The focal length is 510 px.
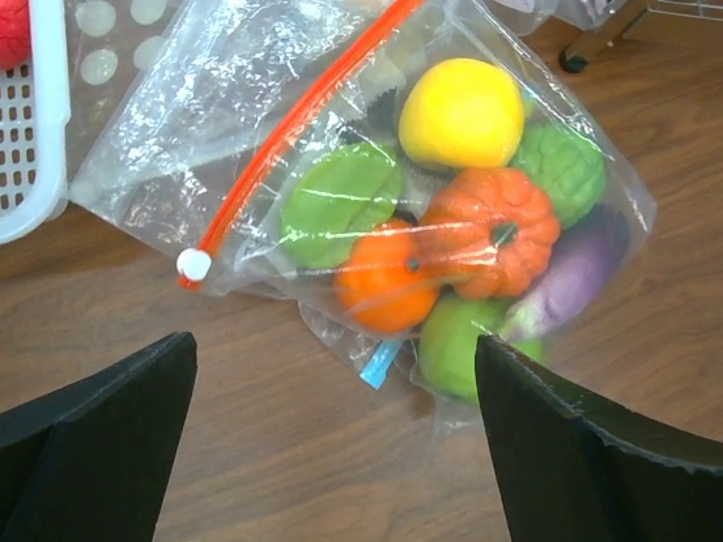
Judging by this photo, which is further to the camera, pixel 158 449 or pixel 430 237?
pixel 430 237

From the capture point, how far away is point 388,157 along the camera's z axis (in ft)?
1.036

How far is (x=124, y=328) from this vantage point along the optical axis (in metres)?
0.352

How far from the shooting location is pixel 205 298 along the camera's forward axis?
0.363 m

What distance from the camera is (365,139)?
0.317m

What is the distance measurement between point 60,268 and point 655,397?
17.83 inches

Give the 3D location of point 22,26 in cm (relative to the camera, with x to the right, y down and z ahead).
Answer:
(-21.4, -15.5, 31.7)

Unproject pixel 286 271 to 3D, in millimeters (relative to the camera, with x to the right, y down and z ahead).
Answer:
(-44, 0, 304)

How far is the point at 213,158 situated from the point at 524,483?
28.0 cm

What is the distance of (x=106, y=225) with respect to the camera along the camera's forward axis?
0.359 m

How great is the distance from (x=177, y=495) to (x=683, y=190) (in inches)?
18.04

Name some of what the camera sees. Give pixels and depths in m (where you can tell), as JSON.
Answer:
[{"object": "white basket", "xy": [47, 89], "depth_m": 0.264}, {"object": "clear zip-top bag", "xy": [256, 252]}]

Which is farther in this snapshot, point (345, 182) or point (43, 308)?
point (43, 308)

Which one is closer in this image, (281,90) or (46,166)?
(46,166)

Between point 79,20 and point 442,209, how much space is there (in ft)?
0.972

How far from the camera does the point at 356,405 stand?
366 millimetres

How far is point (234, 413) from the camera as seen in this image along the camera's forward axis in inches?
13.97

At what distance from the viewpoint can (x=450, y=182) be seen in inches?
12.14
